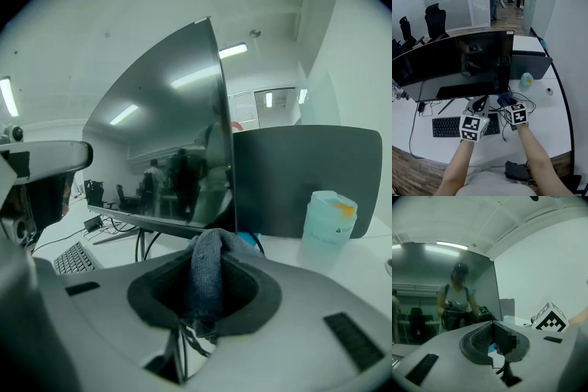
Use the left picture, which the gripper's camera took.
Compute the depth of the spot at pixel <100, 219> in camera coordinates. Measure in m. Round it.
0.46
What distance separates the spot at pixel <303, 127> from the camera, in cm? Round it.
14
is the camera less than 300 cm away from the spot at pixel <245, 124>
Yes.
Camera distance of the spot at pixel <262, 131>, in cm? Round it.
19
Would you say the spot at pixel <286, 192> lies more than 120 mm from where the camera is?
Yes.
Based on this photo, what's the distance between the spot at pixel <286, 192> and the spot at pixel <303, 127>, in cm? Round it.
13
